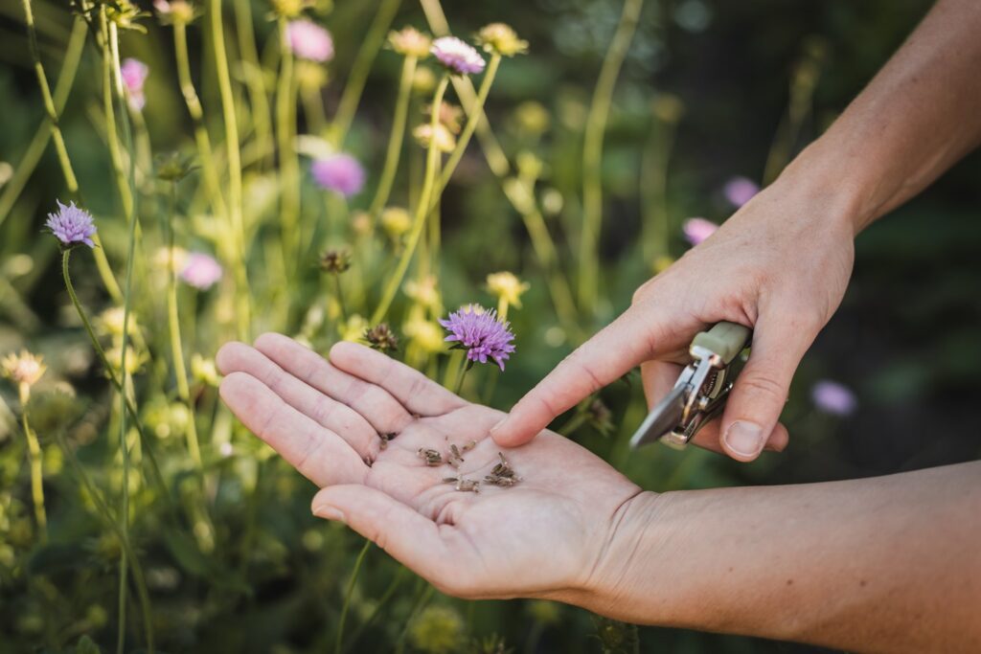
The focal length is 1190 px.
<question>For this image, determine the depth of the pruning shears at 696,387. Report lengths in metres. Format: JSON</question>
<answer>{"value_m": 0.473}</answer>
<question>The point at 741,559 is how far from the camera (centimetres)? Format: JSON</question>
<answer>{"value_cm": 45.9}</answer>
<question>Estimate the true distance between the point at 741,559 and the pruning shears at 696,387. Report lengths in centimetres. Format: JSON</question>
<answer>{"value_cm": 6.9}</answer>
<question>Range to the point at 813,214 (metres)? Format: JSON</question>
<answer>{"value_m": 0.539}</answer>
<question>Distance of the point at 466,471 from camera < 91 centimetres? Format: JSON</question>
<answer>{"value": true}</answer>
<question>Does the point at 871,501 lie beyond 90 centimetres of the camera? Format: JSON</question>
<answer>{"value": false}</answer>
